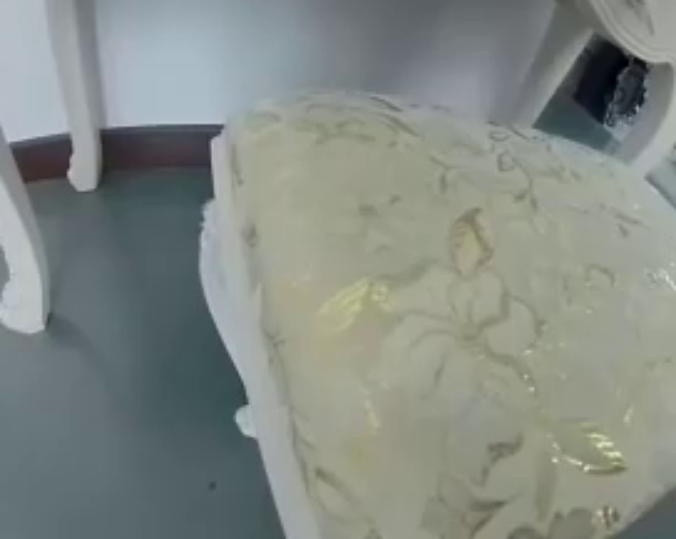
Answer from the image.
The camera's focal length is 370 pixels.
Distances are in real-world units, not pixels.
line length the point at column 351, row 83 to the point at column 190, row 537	89 cm.
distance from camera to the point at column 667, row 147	49 cm.
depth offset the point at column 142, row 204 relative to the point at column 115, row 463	39 cm.
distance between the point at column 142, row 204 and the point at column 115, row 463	55 cm.
